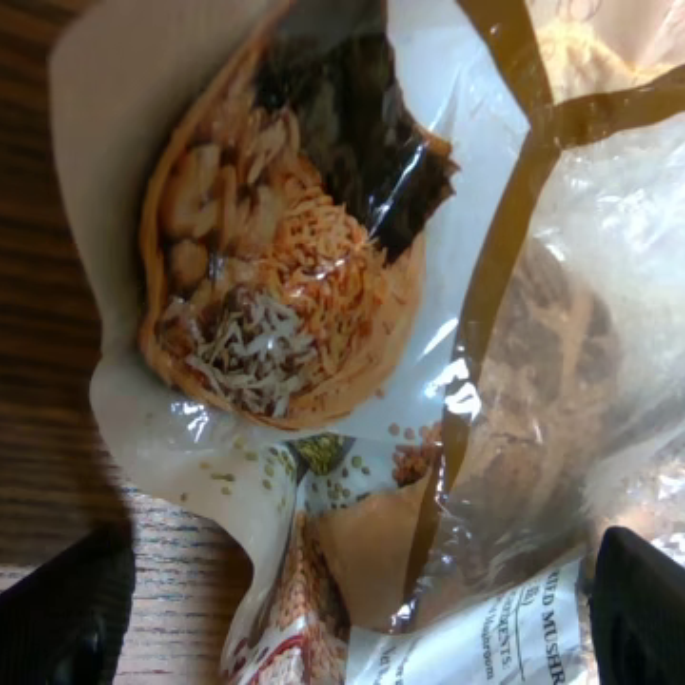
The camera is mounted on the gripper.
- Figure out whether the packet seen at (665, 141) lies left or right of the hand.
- right
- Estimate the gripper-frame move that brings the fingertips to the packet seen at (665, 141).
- 45 millimetres right / 60 millimetres up / 19 millimetres forward
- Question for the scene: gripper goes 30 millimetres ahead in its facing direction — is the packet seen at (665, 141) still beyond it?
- no
